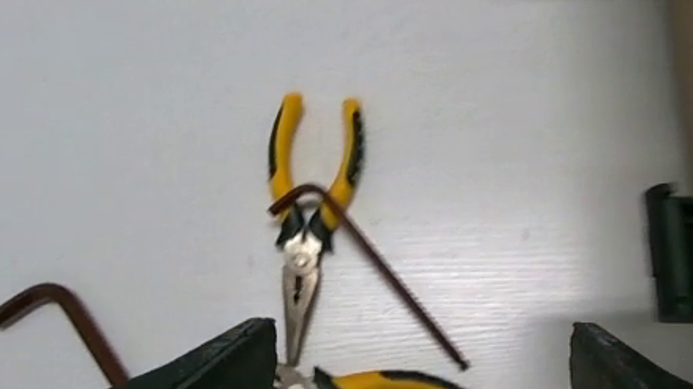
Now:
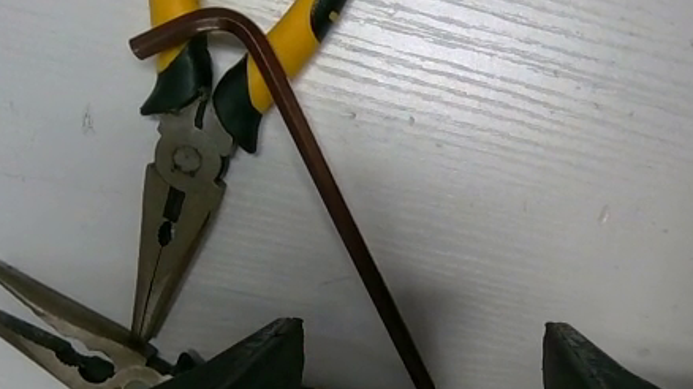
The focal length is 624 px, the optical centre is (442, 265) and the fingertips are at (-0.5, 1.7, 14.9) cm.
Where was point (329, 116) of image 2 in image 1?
[367, 224]
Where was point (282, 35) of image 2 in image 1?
[335, 189]
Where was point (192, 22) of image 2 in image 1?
[292, 194]
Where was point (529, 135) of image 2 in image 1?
[470, 207]
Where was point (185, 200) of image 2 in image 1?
[303, 279]
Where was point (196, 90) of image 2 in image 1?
[300, 226]
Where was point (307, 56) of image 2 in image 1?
[349, 198]
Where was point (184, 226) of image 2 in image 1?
[304, 293]
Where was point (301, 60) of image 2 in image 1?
[347, 201]
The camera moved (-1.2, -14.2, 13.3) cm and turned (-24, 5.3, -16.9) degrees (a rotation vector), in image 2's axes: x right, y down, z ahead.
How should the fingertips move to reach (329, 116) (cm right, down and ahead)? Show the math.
Same point in image 1: (367, 224)
Lens distortion: small
Corrected for the turn = (367, 224) rotated by (24, -5.3, 16.9) degrees = (354, -97)
Disparity in y = -97 - 116 = -213 px
Pixels from centre = -97 - 265 = -362 px
Depth = (focal length * move down - pixels from centre * move ahead) / disparity = (624 * (-14.2) - (-362) * 13.3) / (-213) = (-8860.8 - (-4814.6)) / (-213) = -4046.2 / (-213) = 19.0 cm
Right of the camera = (x - centre x) * depth / focal length = (329 - 442) * 19.0 / 624 = -3.4 cm
Down from the camera = (y - centre y) * depth / focal length = (116 - 265) * 19.0 / 624 = -4.5 cm
Offset = (right, down, depth) - fingertips = (-3.4, -4.5, 19.0) - (-0.5, 1.7, 14.9) = (-2.9, -6.2, 4.1) cm
Would closing now pinch that exact spot? no
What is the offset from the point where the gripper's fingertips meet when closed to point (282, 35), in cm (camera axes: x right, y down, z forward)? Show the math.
Same point in image 1: (335, 189)
Lens distortion: small
Corrected for the turn = (335, 189) rotated by (24, -5.3, 16.9) degrees = (327, -156)
Disparity in y = -156 - 35 = -191 px
Pixels from centre = -156 - 265 = -421 px
Depth = (focal length * move down - pixels from centre * move ahead) / disparity = (624 * (-14.2) - (-421) * 13.3) / (-191) = (-8860.8 - (-5599.3)) / (-191) = -3261.5 / (-191) = 17.1 cm
Right of the camera = (x - centre x) * depth / focal length = (282 - 442) * 17.1 / 624 = -4.4 cm
Down from the camera = (y - centre y) * depth / focal length = (35 - 265) * 17.1 / 624 = -6.3 cm
Offset = (right, down, depth) - fingertips = (-4.4, -6.3, 17.1) - (-0.5, 1.7, 14.9) = (-3.9, -8.0, 2.2) cm
Would closing now pinch that exact spot? no
